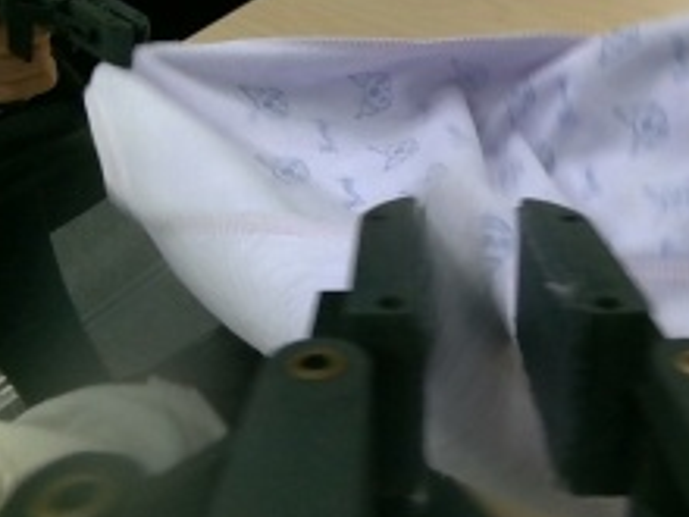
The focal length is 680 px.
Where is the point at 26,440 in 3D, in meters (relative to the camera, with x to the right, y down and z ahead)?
(-0.167, 0.095, 0.384)

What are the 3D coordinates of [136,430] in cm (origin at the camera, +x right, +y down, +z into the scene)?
(-10.4, 8.7, 36.2)

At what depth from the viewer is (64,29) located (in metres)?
0.386

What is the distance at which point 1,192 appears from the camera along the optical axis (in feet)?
1.625

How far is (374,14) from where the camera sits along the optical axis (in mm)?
570

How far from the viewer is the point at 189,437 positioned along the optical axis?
0.354m

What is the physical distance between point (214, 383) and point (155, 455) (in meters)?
0.073

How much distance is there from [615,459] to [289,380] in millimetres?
38

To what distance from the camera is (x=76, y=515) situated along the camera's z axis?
0.057 metres

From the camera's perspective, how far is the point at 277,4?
2.177 feet

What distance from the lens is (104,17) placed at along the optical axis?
374mm

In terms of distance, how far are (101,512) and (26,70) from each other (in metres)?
0.433

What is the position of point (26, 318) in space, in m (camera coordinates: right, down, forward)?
(-0.242, 0.044, 0.551)

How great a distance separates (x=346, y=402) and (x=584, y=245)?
0.043 meters

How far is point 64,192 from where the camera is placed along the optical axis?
518 mm

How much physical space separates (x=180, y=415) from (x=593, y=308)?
32.9 cm

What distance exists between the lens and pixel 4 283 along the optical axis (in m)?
0.530
